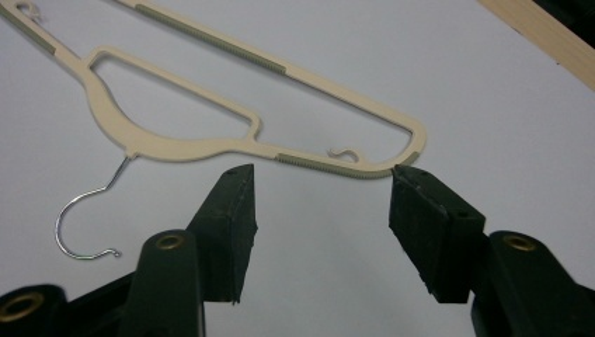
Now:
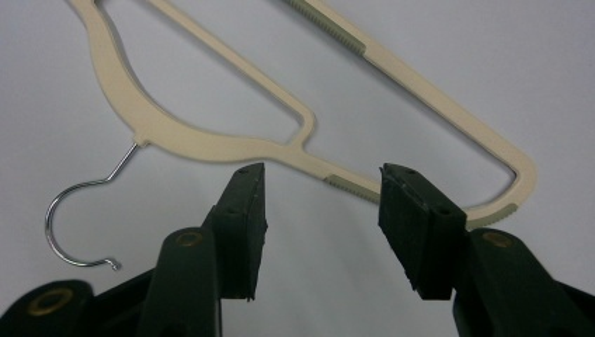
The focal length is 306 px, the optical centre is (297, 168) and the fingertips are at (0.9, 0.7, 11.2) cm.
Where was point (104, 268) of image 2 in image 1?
[106, 259]
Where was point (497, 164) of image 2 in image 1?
[397, 129]
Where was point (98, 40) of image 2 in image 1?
[94, 93]
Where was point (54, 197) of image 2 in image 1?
[61, 208]
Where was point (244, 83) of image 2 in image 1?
[204, 104]
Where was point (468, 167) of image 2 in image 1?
[377, 134]
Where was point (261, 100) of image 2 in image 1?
[218, 113]
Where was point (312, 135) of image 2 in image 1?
[260, 130]
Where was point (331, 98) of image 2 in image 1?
[269, 104]
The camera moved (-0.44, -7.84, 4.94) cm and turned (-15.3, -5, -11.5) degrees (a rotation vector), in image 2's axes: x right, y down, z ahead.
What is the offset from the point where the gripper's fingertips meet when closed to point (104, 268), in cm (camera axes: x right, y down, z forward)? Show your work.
Same point in image 1: (106, 259)
Lens distortion: small
Without the rotation = (106, 259) rotated by (15.3, 5, 11.5) degrees = (140, 139)
Disparity in y = 139 - 268 = -129 px
Pixels from centre = 139 - 168 = -29 px
Depth = (focal length * move down - pixels from centre * move ahead) / disparity = (306 * (-7.84) - (-29) * 4.94) / (-129) = (-2399.04 - (-143.26)) / (-129) = -2255.78 / (-129) = 17.5 cm
Right of the camera = (x - centre x) * depth / focal length = (104 - 297) * 17.5 / 306 = -11.0 cm
Down from the camera = (y - centre y) * depth / focal length = (268 - 168) * 17.5 / 306 = 5.7 cm
From the fingertips = (right, down, depth) - fingertips = (-11.0, 5.7, 17.5) - (0.9, 0.7, 11.2) = (-11.9, 5.0, 6.3) cm
Is that point where the fingertips would close? no
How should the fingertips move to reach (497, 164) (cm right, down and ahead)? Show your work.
Same point in image 1: (397, 129)
Lens distortion: small
Without the rotation = (397, 129) rotated by (15.3, 5, 11.5) degrees = (450, 65)
Disparity in y = 65 - 164 = -99 px
Pixels from centre = 65 - 168 = -103 px
Depth = (focal length * move down - pixels from centre * move ahead) / disparity = (306 * (-7.84) - (-103) * 4.94) / (-99) = (-2399.04 - (-508.82)) / (-99) = -1890.22 / (-99) = 19.1 cm
Right of the camera = (x - centre x) * depth / focal length = (497 - 297) * 19.1 / 306 = 12.5 cm
Down from the camera = (y - centre y) * depth / focal length = (164 - 168) * 19.1 / 306 = -0.2 cm
From the fingertips = (right, down, depth) - fingertips = (12.5, -0.2, 19.1) - (0.9, 0.7, 11.2) = (11.6, -0.9, 7.9) cm
Is that point where the fingertips would close? no
